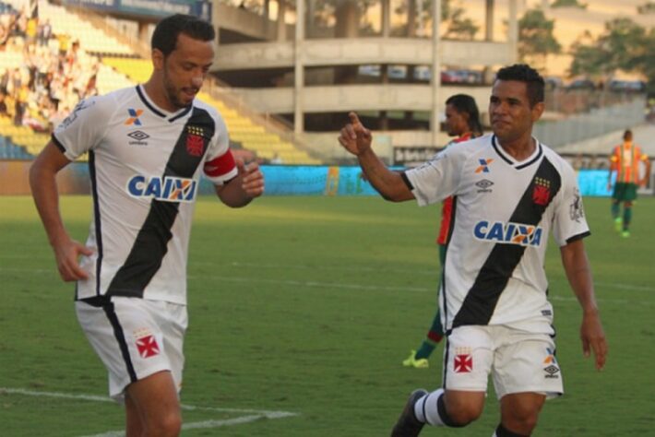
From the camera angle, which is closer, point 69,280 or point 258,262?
point 69,280

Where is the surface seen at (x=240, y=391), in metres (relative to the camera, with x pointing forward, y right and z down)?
(10.33, -0.58, 1.16)

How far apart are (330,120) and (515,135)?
237ft

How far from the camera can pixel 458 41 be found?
7919cm

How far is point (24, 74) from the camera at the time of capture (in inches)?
2053

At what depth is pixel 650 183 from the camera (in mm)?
62156

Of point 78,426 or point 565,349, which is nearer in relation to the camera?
point 78,426

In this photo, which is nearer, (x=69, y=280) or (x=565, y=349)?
(x=69, y=280)

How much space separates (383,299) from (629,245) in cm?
1214

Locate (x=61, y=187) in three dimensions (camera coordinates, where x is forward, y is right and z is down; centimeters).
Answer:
(4428, -762, -88)

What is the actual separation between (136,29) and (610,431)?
197 ft

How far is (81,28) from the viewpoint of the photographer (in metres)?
58.2

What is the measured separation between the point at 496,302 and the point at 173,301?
5.40ft

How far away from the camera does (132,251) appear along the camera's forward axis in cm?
637

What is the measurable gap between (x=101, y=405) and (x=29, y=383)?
99cm

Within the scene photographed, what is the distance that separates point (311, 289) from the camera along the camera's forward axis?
18078mm

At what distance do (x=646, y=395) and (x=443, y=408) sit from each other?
3554 mm

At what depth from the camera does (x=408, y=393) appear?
413 inches

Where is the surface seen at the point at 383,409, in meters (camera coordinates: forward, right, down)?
(9.71, 0.35, 1.20)

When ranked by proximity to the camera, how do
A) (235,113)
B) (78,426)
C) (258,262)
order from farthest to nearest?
1. (235,113)
2. (258,262)
3. (78,426)

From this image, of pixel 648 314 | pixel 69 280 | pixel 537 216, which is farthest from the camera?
pixel 648 314

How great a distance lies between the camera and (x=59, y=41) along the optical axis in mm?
55281

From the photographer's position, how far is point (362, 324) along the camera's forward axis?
14617mm
